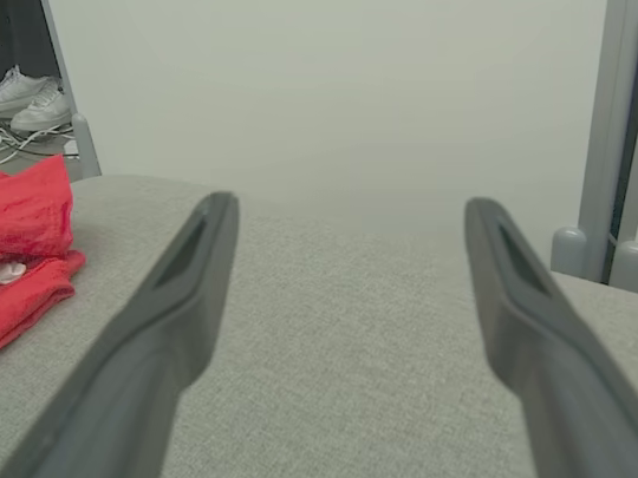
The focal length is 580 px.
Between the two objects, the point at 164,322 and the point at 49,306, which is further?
the point at 49,306

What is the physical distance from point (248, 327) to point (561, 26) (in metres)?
0.45

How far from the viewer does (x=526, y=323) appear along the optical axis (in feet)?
0.26

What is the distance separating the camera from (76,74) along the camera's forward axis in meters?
1.13

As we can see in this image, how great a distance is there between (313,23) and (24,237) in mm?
484

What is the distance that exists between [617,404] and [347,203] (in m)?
0.81

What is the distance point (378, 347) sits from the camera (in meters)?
0.35

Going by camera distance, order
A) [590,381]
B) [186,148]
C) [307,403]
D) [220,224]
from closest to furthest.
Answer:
[590,381], [220,224], [307,403], [186,148]

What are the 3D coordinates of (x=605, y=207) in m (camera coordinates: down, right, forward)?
(-0.037, 0.331, 0.645)

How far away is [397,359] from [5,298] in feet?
0.84

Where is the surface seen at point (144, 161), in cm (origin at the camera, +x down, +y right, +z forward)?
(-15.5, -34.0, 113.2)

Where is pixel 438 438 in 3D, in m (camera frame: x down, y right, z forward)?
(0.096, 0.058, 0.285)

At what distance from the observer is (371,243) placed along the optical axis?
47.2 cm

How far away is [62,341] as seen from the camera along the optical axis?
1.234 ft

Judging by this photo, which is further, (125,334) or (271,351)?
(271,351)

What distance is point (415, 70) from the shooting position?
27.38 inches

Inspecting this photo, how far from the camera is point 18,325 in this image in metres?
0.39

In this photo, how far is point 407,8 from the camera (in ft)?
2.17

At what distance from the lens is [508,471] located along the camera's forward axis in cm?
26.6

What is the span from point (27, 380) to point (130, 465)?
1.067 feet

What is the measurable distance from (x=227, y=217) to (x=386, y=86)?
2.204 ft

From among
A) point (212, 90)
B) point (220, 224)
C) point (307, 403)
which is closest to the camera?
point (220, 224)

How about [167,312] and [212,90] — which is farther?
[212,90]
